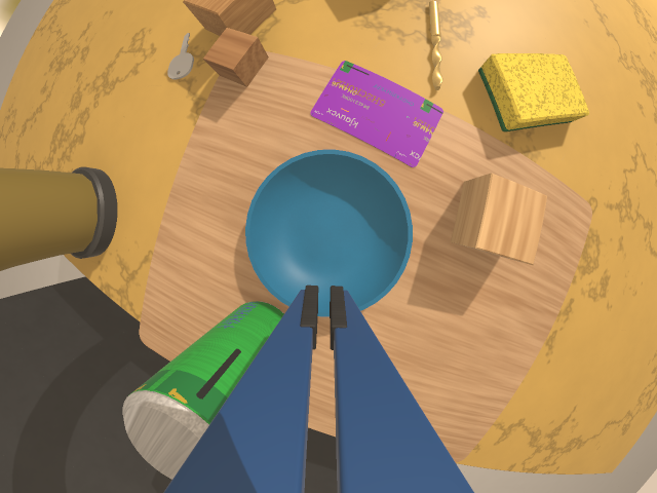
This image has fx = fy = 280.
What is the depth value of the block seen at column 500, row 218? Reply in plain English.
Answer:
The camera is 5.7 in from the block seen at column 500, row 218.
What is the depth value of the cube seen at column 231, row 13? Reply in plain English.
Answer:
The camera is 6.0 in from the cube seen at column 231, row 13.
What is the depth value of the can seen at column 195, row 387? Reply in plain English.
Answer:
The camera is 3.6 in from the can seen at column 195, row 387.
